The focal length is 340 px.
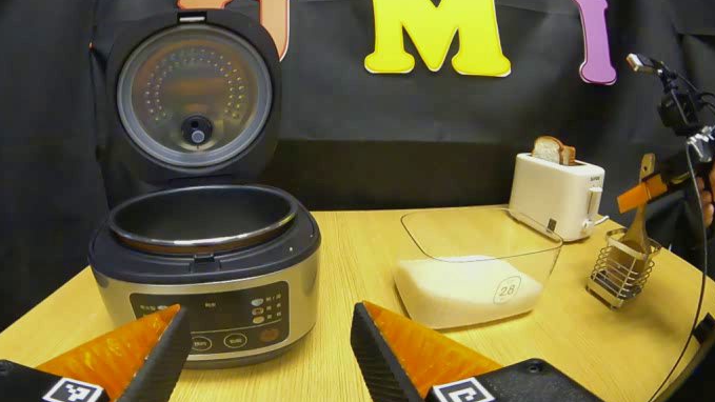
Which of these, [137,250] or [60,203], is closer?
[137,250]

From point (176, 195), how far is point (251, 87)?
168 millimetres

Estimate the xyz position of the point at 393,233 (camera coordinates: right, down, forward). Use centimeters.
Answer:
(6.9, 6.8, 62.4)

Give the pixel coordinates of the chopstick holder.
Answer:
(617, 270)

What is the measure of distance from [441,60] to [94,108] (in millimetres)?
843

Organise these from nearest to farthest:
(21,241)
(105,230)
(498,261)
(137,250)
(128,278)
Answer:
1. (128,278)
2. (137,250)
3. (105,230)
4. (498,261)
5. (21,241)

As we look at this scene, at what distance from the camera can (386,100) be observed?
658 mm

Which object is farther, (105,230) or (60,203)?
(60,203)

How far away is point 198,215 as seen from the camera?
1.062 feet

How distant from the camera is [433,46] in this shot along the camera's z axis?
615 mm

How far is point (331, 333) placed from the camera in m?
0.33

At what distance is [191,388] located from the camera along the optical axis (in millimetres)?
216

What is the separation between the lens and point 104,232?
228 millimetres

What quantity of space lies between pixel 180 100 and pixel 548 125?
2.348 feet

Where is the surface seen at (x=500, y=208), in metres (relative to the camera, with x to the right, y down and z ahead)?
(0.344, 0.027, 0.746)

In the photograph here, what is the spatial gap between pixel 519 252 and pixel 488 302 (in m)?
0.26

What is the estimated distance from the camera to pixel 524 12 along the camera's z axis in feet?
1.84

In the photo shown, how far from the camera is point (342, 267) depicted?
482 mm
